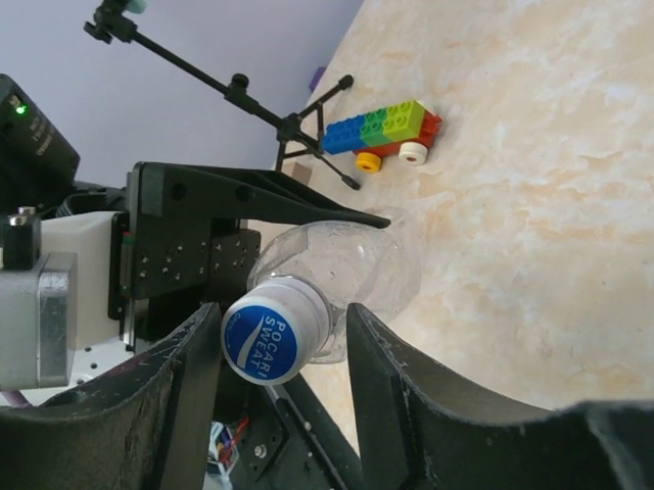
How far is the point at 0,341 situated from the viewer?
13.3 centimetres

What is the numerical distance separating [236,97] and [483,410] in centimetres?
50.9

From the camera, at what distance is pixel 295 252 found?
0.623 feet

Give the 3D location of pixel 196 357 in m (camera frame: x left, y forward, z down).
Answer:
(0.031, 0.102, 0.027)

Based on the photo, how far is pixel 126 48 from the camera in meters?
0.599

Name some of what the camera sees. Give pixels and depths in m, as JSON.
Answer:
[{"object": "toy brick car", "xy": [378, 131], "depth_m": 0.457}]

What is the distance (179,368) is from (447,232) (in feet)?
1.154

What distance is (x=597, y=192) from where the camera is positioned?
12.82 inches

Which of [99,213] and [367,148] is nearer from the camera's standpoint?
[99,213]

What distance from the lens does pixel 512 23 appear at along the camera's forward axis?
1.446ft

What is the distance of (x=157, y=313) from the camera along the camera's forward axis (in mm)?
209

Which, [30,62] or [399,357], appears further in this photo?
[30,62]

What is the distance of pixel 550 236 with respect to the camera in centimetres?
33.8

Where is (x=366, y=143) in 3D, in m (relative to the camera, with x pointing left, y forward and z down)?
(-0.041, 0.482, -0.110)

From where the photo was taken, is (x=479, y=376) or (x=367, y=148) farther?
(x=367, y=148)

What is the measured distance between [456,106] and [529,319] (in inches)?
9.18

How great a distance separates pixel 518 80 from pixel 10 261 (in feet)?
1.379

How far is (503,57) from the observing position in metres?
0.434
